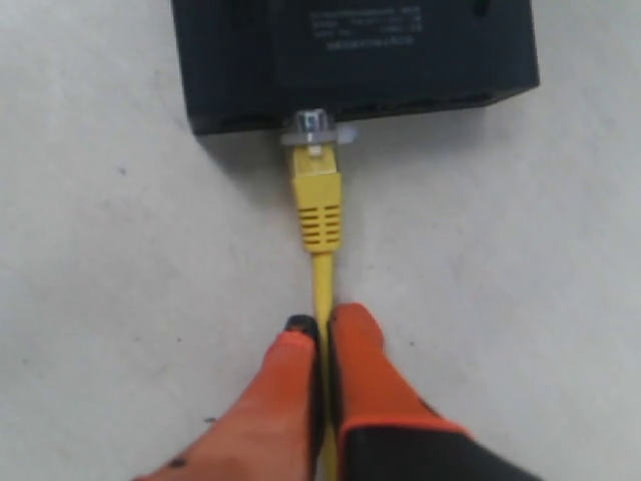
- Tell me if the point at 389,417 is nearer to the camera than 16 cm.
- Yes
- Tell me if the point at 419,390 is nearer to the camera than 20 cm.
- Yes
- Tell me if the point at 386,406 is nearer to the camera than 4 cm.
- No
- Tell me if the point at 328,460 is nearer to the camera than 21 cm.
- Yes
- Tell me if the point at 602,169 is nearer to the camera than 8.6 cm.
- No
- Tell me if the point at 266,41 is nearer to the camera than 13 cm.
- Yes
